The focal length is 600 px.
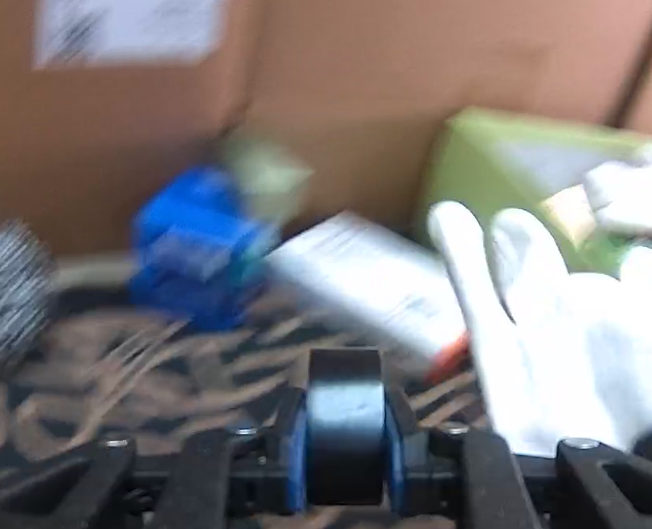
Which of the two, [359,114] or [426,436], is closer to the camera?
[426,436]

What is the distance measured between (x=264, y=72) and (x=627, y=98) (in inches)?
13.07

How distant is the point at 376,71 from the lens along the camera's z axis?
317 mm

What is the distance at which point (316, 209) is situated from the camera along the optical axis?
1.193 ft

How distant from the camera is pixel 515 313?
0.554ft

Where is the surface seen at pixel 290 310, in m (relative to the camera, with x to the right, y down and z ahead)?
(-0.019, 0.024, 0.316)

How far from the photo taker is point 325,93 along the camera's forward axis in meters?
0.312

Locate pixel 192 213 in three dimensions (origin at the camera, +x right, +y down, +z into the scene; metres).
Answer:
(-0.061, -0.023, 0.266)

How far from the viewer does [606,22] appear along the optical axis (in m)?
0.373

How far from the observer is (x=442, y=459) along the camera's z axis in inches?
3.96

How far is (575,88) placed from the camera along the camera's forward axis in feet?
1.326

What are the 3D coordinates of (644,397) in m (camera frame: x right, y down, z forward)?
(0.089, 0.038, 0.146)

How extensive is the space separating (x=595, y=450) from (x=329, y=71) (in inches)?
10.01

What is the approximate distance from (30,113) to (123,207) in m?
0.075

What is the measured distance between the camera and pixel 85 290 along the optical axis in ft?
0.942

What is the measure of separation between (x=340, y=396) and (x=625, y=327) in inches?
3.57

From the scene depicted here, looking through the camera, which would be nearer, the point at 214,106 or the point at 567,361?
the point at 567,361

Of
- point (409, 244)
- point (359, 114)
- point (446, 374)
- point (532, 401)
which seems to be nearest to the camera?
point (532, 401)

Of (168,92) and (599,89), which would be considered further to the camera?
(599,89)

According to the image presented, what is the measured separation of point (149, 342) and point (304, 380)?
75 mm

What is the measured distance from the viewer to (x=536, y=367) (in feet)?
0.521

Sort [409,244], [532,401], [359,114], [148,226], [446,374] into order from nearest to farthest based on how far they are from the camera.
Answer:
[532,401]
[148,226]
[446,374]
[359,114]
[409,244]

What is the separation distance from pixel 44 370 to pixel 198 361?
7.2 cm
